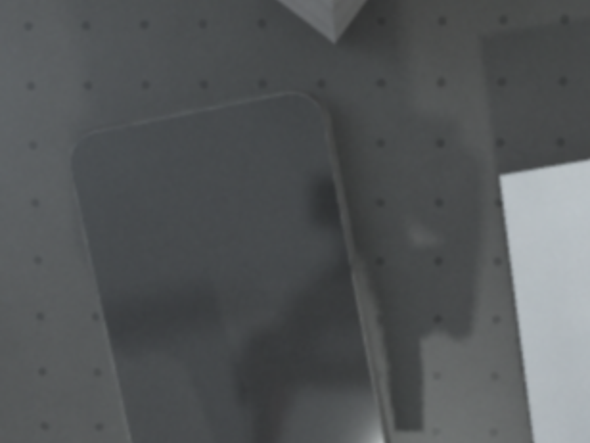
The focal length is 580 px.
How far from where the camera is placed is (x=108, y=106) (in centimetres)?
16.6

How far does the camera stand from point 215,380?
15.7 cm

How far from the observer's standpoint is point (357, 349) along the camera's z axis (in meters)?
0.15

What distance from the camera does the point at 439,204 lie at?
0.521 feet

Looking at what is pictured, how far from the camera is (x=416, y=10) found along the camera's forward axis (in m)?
0.16

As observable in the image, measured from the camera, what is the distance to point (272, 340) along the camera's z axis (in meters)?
0.16

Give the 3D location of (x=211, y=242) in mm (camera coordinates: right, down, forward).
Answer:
(-22, 6, 156)

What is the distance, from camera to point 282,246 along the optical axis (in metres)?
0.15

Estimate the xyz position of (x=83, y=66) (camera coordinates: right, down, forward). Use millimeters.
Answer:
(-59, -43, 166)

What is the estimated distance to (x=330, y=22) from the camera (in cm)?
14.3

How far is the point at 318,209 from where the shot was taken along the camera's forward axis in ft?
0.50
